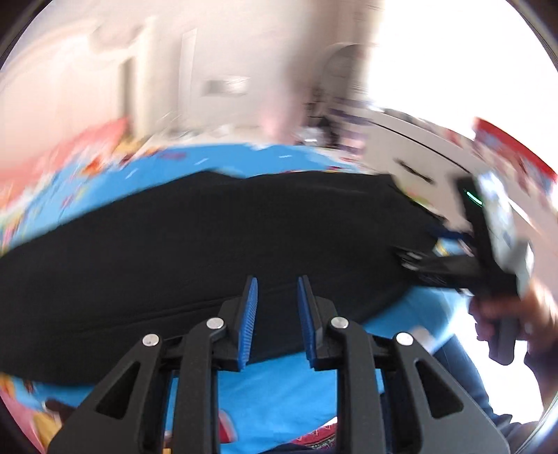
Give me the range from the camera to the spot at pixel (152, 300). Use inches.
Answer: 5.8
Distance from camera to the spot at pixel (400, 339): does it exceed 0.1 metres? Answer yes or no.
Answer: no
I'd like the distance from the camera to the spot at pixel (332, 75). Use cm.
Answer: 68.8
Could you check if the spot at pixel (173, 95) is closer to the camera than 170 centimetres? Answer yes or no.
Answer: yes
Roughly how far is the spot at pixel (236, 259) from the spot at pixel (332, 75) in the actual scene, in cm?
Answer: 84.6
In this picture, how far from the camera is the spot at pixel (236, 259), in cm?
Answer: 20.2
